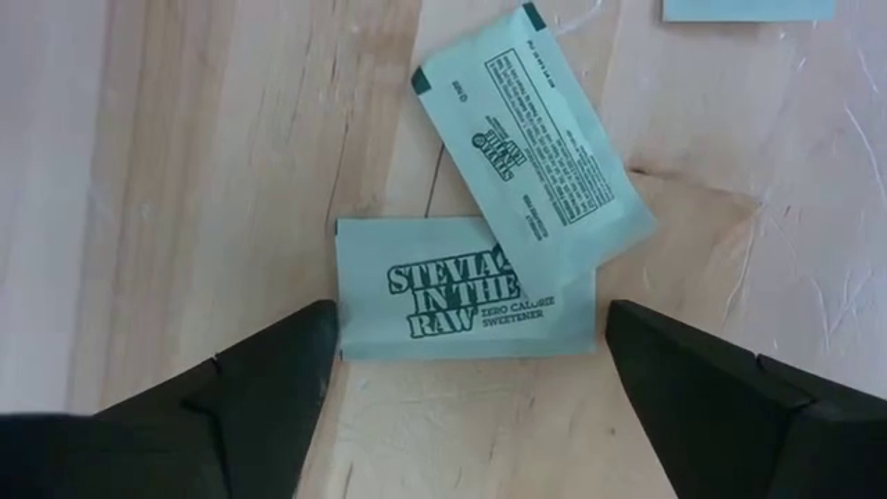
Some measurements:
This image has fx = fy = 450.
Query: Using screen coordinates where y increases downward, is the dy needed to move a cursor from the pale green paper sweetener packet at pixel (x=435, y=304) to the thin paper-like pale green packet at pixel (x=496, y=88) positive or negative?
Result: negative
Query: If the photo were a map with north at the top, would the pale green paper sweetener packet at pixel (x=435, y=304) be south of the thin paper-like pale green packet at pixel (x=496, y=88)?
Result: yes
